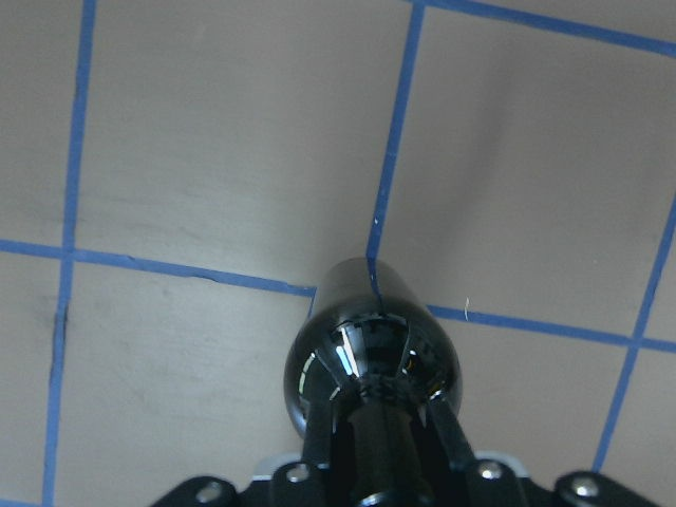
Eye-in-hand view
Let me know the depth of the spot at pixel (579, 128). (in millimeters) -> approx. 388 millimeters
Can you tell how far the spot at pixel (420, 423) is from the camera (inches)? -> approx. 5.9 inches
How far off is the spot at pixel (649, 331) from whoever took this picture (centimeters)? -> approx. 42.2 centimeters
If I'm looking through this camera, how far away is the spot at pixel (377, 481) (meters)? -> approx. 0.116 meters
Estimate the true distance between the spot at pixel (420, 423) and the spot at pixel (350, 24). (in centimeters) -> approx. 31.4 centimeters
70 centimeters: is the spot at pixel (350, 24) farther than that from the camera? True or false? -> false
